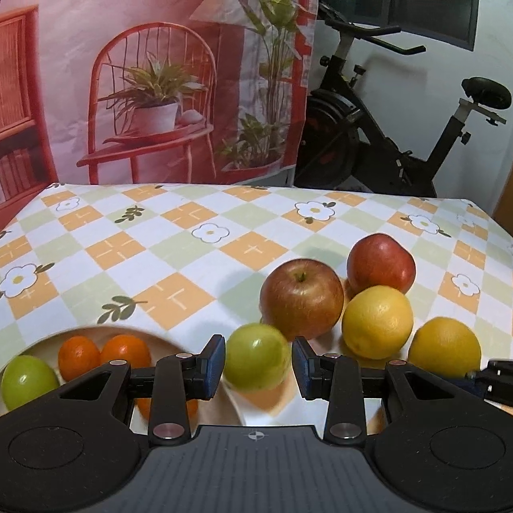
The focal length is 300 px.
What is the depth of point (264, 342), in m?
0.18
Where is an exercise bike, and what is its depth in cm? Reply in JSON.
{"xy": [333, 153], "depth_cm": 129.5}
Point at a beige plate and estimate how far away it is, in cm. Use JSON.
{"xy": [219, 410], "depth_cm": 17.3}
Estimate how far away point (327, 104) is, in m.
1.17
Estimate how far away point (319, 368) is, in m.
0.11
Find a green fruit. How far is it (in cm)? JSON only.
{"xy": [259, 352], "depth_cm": 18.1}
